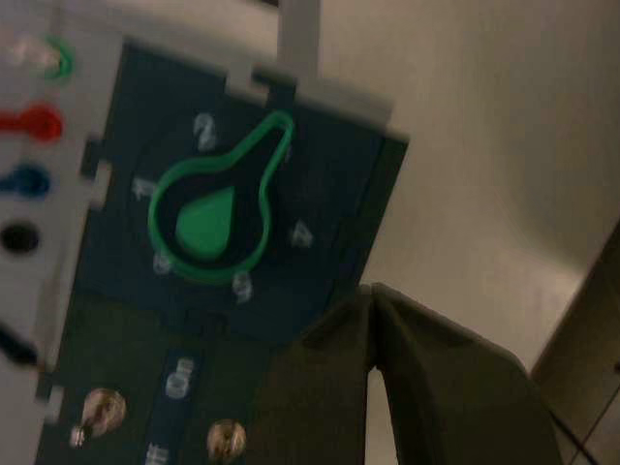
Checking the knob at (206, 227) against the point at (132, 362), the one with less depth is the knob at (206, 227).
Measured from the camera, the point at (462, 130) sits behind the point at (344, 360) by 16 centimeters.
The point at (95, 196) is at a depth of 17 centimeters.
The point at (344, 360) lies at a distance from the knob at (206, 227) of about 8 centimeters.
